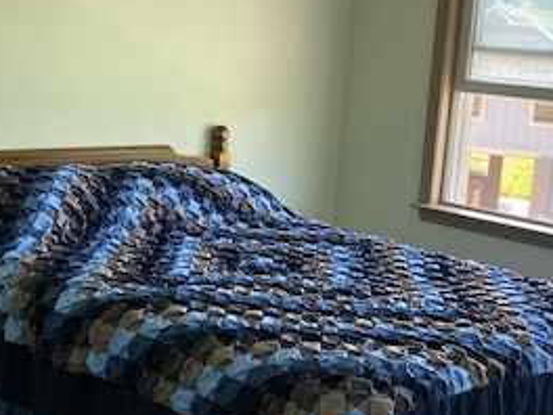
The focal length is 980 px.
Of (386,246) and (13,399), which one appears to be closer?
(13,399)

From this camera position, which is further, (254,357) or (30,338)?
(30,338)

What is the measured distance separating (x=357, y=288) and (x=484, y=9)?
75.1 inches

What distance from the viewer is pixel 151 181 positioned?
3.50m

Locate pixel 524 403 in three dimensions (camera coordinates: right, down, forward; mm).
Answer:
(625, 493, 2422)

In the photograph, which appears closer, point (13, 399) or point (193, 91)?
point (13, 399)

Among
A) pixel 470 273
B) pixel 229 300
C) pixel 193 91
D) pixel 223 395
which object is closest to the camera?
pixel 223 395

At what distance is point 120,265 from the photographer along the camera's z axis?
9.51 feet

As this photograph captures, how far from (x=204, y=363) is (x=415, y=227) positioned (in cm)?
236

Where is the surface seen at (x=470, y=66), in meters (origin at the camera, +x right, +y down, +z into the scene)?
(0.85, -0.62, 4.28)

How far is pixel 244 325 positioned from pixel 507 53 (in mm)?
2291

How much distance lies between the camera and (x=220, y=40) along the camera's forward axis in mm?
4101

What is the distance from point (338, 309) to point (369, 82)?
218 cm

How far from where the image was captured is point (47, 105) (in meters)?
3.57

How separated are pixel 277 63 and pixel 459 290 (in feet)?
5.91

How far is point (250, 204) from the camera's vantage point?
373 centimetres

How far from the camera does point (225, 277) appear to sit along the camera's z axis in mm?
2873

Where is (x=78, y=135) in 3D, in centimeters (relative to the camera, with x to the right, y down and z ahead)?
(-73, -27, 369)

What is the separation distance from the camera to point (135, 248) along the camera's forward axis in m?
3.14

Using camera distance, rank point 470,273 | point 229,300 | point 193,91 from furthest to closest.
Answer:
1. point 193,91
2. point 470,273
3. point 229,300

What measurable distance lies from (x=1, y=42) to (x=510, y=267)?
7.21ft

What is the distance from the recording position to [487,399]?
2.30m

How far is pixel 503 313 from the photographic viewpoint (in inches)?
104
